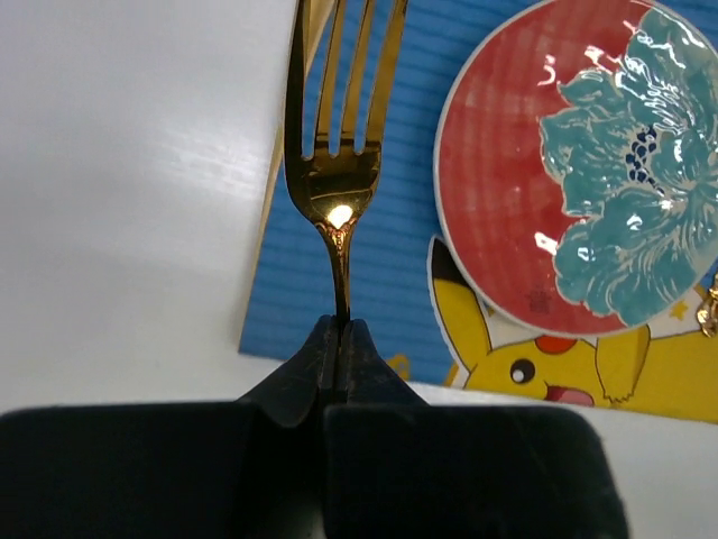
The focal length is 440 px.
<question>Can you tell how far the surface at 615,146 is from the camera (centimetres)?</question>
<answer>Depth: 29.3 centimetres.</answer>
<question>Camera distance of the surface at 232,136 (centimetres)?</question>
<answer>Around 26.7 centimetres.</answer>
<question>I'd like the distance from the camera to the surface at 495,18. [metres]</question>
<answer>It's about 0.275 metres away.</answer>
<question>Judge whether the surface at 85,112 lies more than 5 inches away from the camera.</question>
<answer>yes</answer>
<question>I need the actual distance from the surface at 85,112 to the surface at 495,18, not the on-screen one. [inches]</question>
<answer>I get 10.1 inches.</answer>
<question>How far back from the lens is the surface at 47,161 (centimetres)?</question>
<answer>It's 25.4 centimetres away.</answer>
